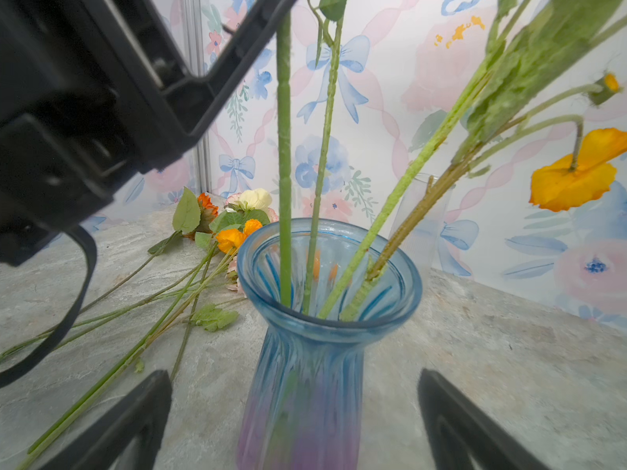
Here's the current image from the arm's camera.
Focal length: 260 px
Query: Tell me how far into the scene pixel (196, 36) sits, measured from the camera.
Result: 0.68 m.
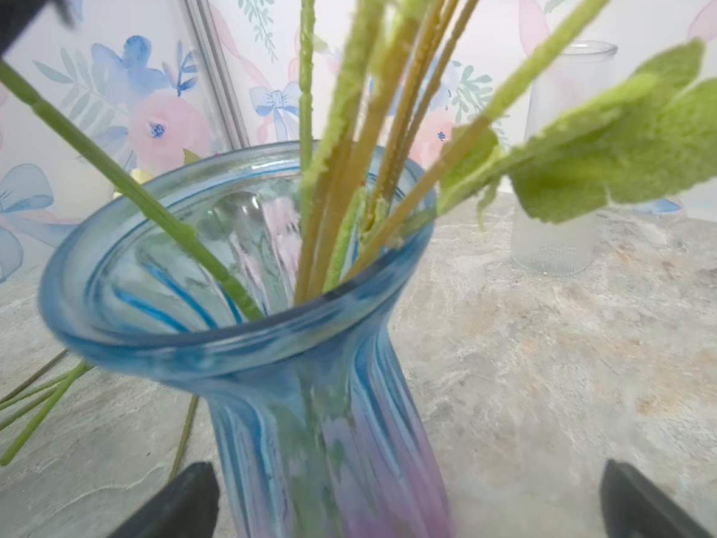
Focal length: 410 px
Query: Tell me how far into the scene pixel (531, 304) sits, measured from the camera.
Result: 0.38 m.
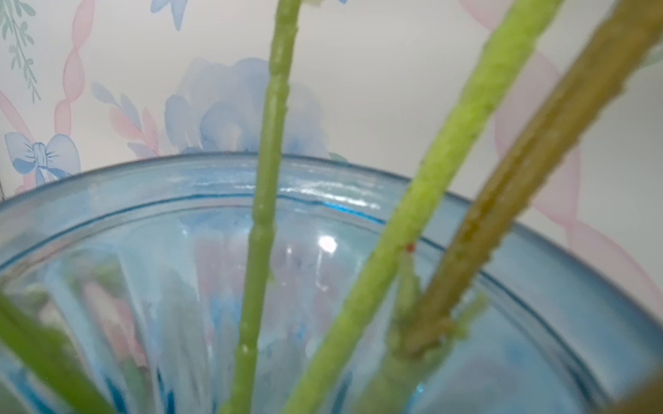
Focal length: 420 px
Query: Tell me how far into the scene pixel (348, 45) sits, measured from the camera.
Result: 0.26 m.
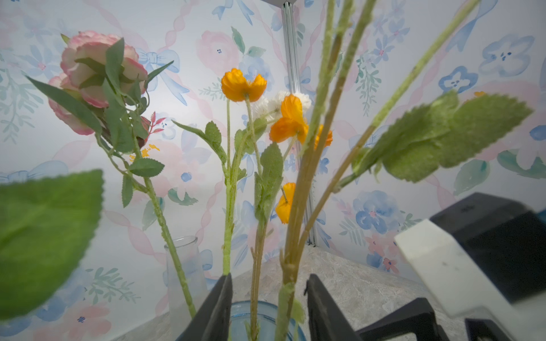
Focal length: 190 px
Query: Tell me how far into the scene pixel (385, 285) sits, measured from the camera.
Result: 0.50 m.
